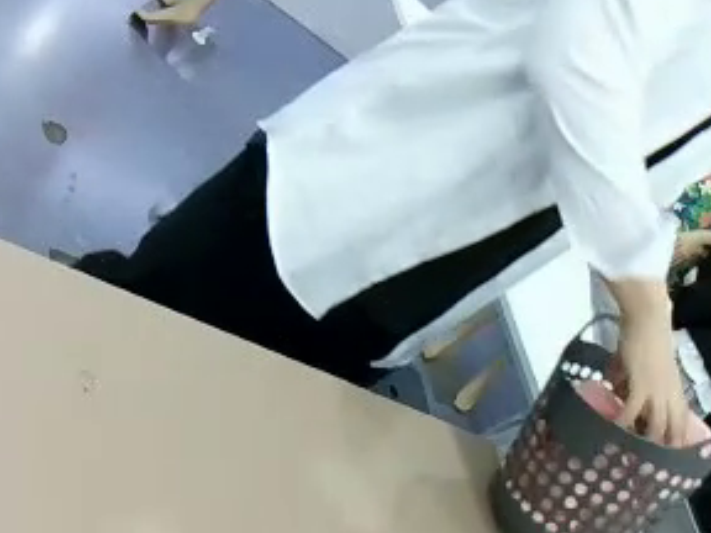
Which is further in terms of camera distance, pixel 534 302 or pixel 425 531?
pixel 534 302

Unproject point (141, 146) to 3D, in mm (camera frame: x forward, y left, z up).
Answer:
(2492, 605, 348)

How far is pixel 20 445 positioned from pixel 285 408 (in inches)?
11.87

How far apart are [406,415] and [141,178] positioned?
1.614 m

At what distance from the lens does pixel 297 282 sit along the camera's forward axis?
0.921m

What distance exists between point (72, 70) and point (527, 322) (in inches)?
60.85

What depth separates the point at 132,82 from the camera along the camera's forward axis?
2.618 m

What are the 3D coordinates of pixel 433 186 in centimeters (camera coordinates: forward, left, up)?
(87.1, -7.5, 7.9)

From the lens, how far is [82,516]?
0.568 metres

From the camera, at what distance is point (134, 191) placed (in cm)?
235.6

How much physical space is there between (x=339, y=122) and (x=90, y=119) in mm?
1638

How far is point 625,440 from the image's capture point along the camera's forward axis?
0.865 meters

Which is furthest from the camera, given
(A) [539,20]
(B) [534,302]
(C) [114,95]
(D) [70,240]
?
(C) [114,95]

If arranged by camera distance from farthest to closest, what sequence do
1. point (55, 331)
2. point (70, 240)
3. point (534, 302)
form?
point (70, 240), point (534, 302), point (55, 331)

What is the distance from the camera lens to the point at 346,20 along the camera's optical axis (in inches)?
172.93

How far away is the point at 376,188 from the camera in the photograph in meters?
0.881

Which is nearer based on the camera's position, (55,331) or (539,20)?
(55,331)

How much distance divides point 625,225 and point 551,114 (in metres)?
0.123

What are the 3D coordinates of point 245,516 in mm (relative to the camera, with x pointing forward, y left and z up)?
(692, 89, -198)

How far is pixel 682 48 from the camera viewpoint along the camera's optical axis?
32.08 inches

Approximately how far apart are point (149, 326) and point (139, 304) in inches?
0.83

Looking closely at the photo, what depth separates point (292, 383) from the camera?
2.770ft

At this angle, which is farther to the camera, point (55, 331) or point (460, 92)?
point (460, 92)
